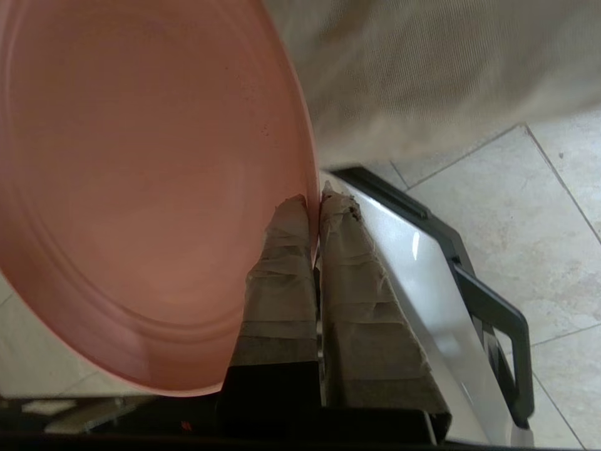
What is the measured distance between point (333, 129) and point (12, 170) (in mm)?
158

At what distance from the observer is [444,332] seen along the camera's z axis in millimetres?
474

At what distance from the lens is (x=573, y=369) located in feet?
2.51

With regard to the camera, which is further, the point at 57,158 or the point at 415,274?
the point at 415,274

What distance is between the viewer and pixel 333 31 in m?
0.16

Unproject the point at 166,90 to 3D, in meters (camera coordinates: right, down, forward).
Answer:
(-0.055, -0.056, 0.164)

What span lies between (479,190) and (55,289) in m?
0.67

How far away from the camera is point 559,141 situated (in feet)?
2.09

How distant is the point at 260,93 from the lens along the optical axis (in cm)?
14.3

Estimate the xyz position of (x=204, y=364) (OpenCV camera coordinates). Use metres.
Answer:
(-0.045, 0.064, 0.184)

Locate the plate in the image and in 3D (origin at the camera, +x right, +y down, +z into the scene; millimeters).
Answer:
(122, 188), at (-86, -18, 190)

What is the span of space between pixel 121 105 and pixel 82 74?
0.073 feet

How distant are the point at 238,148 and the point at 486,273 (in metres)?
0.70

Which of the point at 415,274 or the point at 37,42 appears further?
the point at 415,274

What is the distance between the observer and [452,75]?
157mm

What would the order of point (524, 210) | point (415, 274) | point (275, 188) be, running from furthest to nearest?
point (524, 210) → point (415, 274) → point (275, 188)

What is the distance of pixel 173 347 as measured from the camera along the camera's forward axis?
7.67 inches

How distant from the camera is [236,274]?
18.2 centimetres
